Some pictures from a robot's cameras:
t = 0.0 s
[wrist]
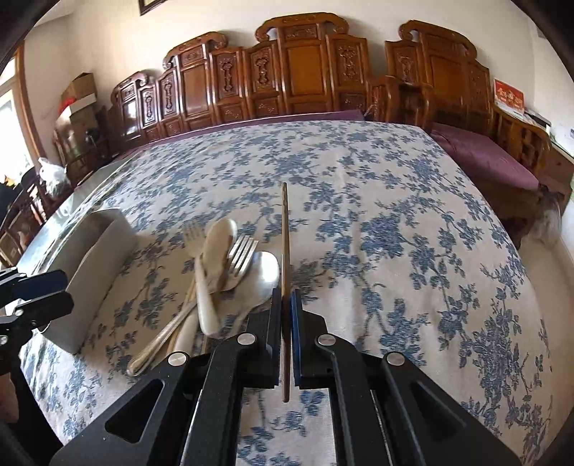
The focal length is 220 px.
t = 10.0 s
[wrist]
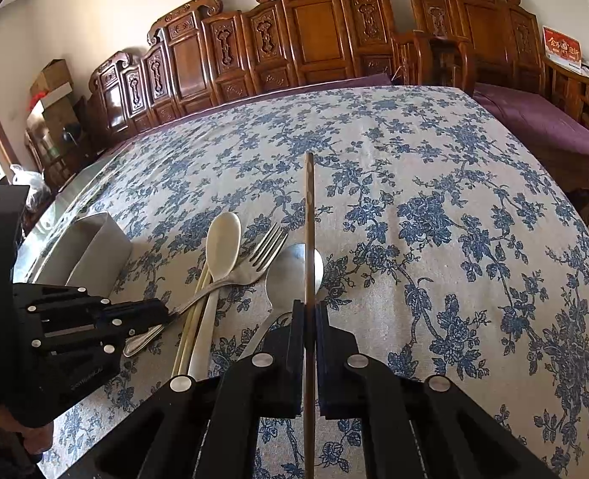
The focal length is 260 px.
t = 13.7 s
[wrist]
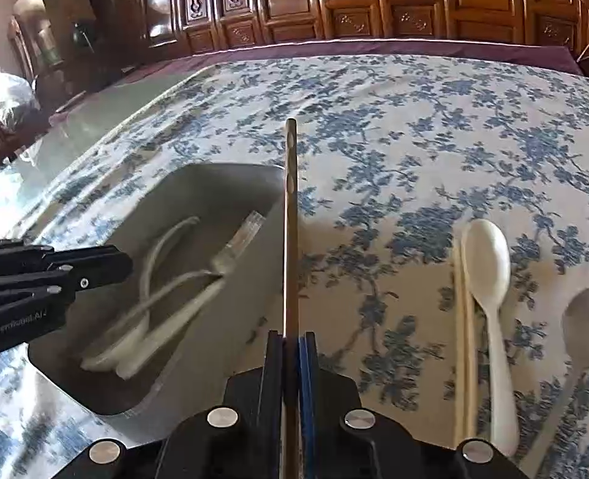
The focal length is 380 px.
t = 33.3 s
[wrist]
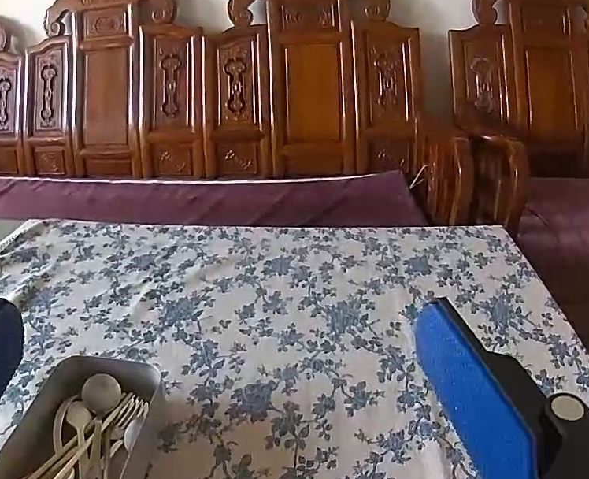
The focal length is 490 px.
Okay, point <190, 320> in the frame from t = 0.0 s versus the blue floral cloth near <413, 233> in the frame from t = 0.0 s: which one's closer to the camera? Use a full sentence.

Measured from the camera, the closer of point <190, 320> in the frame from t = 0.0 s and the blue floral cloth near <413, 233> in the frame from t = 0.0 s is point <190, 320> in the frame from t = 0.0 s.

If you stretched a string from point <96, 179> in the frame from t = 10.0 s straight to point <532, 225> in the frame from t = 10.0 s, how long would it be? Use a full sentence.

The actual distance between point <96, 179> in the frame from t = 10.0 s and point <532, 225> in the frame from t = 10.0 s is close to 89.2cm.

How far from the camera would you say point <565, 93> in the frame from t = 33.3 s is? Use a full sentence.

The photo places point <565, 93> in the frame from t = 33.3 s at a depth of 139.4cm.

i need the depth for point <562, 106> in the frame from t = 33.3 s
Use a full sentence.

The camera is separated from point <562, 106> in the frame from t = 33.3 s by 140.4cm.

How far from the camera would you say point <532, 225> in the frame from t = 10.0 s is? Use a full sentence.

Point <532, 225> in the frame from t = 10.0 s appears at a camera distance of 16.5cm.

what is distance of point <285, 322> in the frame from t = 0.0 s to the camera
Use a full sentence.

From the lens, point <285, 322> in the frame from t = 0.0 s is about 10.7cm away.

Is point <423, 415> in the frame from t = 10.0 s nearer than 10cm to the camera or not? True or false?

true

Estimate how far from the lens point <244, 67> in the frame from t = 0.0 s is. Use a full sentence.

Point <244, 67> in the frame from t = 0.0 s is at a depth of 97.7cm.

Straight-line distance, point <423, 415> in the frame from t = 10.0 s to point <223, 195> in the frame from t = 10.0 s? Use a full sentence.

The 3D distance between point <423, 415> in the frame from t = 10.0 s and point <223, 195> in the frame from t = 10.0 s comes to 29.3cm.

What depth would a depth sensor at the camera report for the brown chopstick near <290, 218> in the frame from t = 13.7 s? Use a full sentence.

From the lens, the brown chopstick near <290, 218> in the frame from t = 13.7 s is about 15.3cm away.

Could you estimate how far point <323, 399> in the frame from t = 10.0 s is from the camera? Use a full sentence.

Measured from the camera, point <323, 399> in the frame from t = 10.0 s is 6.6cm away.

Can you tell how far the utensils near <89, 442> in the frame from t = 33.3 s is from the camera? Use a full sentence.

The photo places the utensils near <89, 442> in the frame from t = 33.3 s at a depth of 41.7cm.

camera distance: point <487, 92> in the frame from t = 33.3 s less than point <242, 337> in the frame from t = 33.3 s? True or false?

false

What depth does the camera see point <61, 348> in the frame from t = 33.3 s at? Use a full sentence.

Point <61, 348> in the frame from t = 33.3 s lies at roughly 58.2cm from the camera.

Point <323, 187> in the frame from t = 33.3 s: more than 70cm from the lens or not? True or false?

true

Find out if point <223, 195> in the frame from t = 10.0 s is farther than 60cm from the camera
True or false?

false

